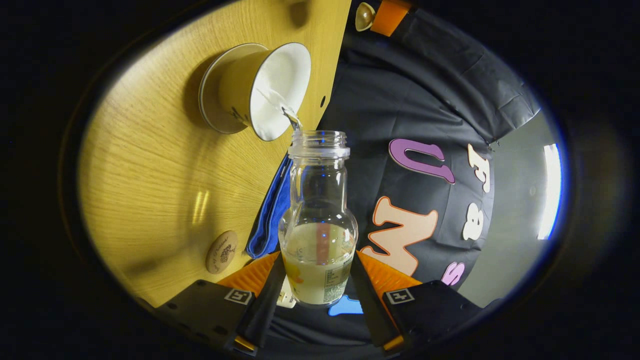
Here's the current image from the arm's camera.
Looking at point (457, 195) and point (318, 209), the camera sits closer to point (318, 209).
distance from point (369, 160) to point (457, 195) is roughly 0.530 meters
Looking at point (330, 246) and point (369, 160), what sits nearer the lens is point (330, 246).
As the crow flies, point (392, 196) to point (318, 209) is 0.566 meters.
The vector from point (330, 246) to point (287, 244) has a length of 0.027 meters.
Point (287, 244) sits 0.092 meters from the camera.
